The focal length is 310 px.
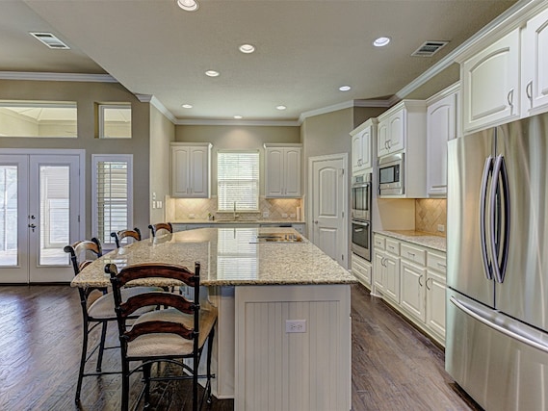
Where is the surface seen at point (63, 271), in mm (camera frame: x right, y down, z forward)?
(-3296, 1039, 4817)

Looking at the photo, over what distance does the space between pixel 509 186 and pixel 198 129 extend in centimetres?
579

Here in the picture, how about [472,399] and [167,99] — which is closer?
[472,399]

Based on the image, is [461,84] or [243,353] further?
[461,84]

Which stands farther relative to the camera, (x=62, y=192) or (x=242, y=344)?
(x=62, y=192)

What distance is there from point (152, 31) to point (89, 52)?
100 cm

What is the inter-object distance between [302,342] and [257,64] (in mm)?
3128

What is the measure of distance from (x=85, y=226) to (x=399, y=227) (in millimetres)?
4681

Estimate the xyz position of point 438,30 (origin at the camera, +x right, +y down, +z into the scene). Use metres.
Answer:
(1.55, -1.65, 2.93)

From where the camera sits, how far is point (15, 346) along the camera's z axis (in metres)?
2.81

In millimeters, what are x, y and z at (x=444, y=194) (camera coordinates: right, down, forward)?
(1739, -108, 3182)

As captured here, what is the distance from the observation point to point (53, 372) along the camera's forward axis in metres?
2.38

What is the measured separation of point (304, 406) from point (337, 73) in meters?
3.64

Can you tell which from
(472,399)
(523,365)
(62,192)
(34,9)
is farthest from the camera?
(62,192)

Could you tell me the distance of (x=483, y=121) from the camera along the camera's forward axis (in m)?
2.12

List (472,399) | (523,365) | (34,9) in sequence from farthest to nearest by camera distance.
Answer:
(34,9), (472,399), (523,365)

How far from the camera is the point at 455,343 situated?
217cm

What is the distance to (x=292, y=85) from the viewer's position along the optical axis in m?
4.39

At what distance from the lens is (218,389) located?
198cm

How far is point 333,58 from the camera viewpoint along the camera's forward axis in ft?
11.5

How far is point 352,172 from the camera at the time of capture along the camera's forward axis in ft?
16.9

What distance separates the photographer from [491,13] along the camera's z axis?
2664mm

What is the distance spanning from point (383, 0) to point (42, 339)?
4261mm
